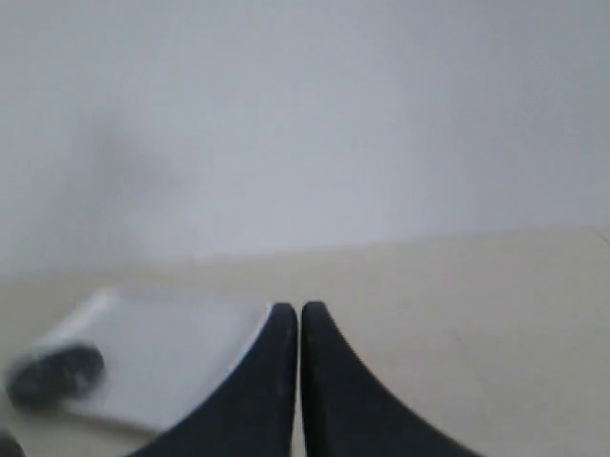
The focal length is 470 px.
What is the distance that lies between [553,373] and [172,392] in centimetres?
33.4

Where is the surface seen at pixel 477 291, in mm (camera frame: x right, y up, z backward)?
(193, -92, -524)

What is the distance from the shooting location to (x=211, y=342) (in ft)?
1.640

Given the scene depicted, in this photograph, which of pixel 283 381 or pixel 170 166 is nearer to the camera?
pixel 283 381

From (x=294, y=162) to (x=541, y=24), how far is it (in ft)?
1.116

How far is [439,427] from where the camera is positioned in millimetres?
359

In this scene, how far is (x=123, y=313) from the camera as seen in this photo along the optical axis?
0.574m

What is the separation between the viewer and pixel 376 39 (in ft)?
1.895

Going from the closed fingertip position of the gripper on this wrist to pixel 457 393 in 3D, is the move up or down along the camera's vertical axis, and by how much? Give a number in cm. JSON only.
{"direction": "down", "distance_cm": 12.0}

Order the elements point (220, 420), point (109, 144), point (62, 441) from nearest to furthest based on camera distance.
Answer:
point (220, 420) < point (62, 441) < point (109, 144)

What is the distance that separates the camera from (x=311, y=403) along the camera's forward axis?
0.077 metres

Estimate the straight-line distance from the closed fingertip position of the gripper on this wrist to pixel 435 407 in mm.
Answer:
308

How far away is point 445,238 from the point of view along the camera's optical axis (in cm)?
65.8

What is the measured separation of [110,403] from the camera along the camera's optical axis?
43.4cm

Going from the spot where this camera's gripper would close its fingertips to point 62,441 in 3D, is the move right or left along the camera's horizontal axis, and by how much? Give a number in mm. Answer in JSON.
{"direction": "left", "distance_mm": 203}

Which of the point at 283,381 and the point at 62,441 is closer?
the point at 283,381

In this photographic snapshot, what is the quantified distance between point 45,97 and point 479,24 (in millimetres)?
548

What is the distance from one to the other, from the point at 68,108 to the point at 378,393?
2.119 feet

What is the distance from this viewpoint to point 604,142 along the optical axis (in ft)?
2.005

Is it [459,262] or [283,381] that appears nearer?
[283,381]

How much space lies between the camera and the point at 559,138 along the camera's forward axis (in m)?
0.613

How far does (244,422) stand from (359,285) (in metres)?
0.509

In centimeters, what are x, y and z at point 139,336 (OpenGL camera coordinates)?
(-18.2, -14.2, -52.6)

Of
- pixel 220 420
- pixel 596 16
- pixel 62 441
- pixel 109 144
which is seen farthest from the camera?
pixel 109 144

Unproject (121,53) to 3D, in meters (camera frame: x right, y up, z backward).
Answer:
(-0.226, 0.193, -0.590)

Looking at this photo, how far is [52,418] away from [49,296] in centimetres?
24.8

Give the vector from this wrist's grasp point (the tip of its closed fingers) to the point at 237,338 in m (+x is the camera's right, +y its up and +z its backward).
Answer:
(-0.069, -0.106, -0.380)
